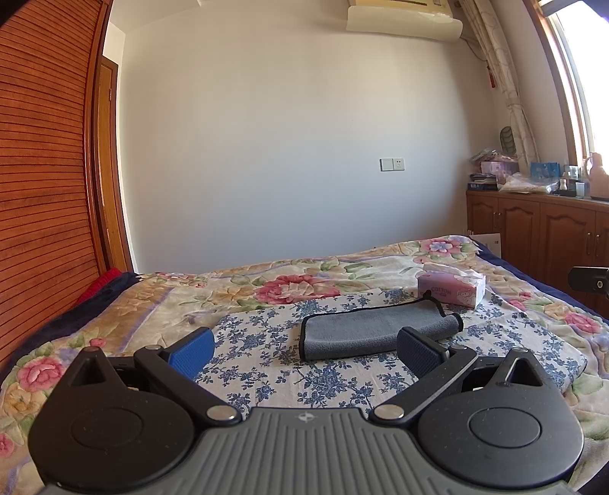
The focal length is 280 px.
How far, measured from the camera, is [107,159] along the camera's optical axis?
1507mm

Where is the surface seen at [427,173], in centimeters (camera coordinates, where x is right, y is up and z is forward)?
(84.4, 63.3, 180.0)

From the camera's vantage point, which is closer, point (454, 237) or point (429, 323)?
point (429, 323)

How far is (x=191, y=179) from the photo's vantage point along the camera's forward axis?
174.7 cm

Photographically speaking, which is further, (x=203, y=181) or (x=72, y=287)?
(x=203, y=181)

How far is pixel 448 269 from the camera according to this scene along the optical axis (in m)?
0.591

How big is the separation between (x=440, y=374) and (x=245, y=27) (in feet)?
7.523

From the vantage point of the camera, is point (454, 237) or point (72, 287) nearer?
point (72, 287)

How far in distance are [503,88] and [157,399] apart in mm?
2224

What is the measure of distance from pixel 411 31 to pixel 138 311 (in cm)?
232.1

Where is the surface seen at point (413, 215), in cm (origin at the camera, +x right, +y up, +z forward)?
(74.2, 33.6, 186.8)

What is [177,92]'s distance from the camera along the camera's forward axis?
62.12 inches

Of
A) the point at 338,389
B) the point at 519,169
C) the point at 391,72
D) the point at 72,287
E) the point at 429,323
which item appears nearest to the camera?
the point at 338,389

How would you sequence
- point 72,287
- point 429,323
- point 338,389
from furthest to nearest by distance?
point 72,287 > point 429,323 > point 338,389

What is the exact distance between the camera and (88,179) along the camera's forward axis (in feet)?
2.510

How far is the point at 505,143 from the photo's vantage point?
5.386 feet

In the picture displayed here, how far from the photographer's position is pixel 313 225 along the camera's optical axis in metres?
1.864

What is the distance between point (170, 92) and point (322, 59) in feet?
3.582

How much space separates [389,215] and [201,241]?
1.299 m

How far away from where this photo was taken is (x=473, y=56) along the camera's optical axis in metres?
1.538

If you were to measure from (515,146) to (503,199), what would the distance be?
440 mm

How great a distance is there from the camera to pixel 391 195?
72.10 inches

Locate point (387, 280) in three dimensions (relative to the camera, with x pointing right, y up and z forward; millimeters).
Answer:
(249, -52, 863)
